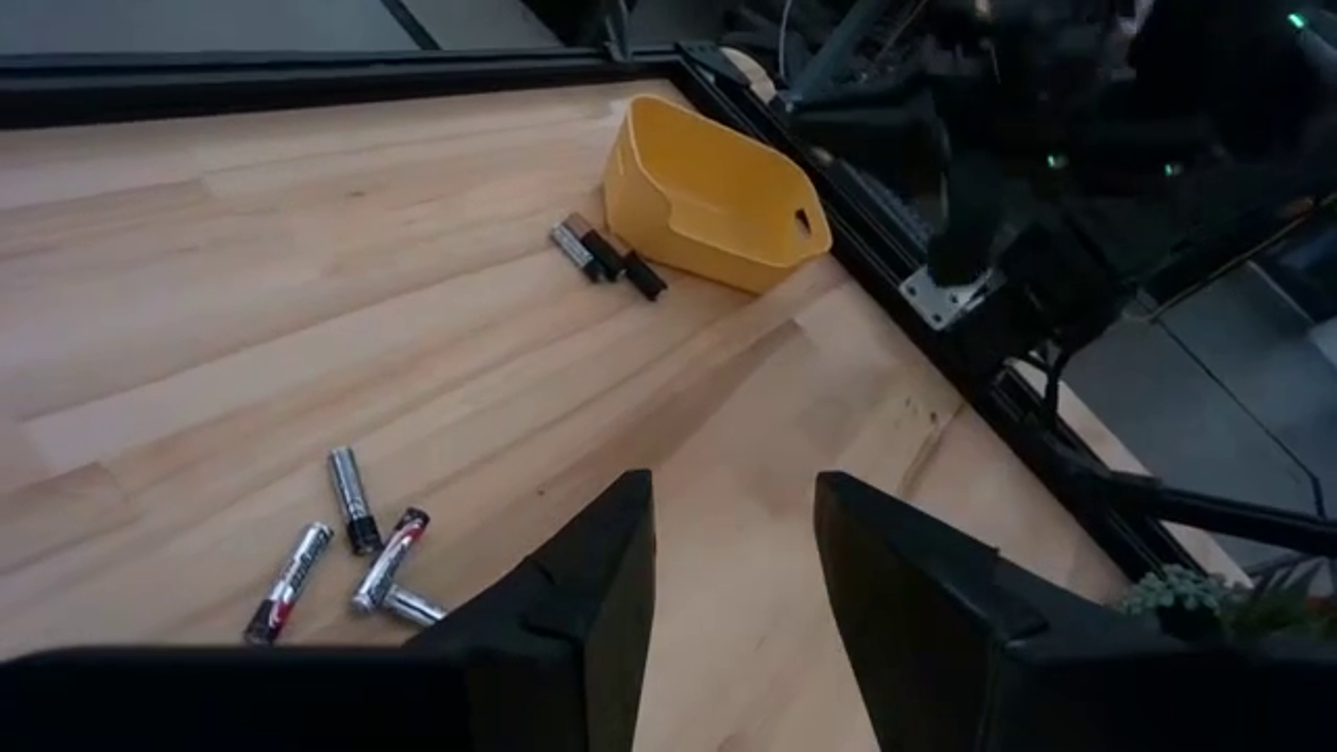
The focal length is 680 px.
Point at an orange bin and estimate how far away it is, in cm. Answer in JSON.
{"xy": [713, 205], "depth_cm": 51.5}
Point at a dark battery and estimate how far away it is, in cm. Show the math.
Pixel: (345, 479)
Endpoints: (335, 450), (369, 551)
Span in the image = sqrt((369 - 335)**2 + (551 - 450)**2) = 107 px
True span ~ 4.4 cm
Depth = focal length * true span / span in the image = 680 * 4.4 / 107 = 28.0 cm
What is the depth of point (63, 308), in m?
0.252
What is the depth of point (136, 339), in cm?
25.9
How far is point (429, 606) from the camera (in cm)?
25.4
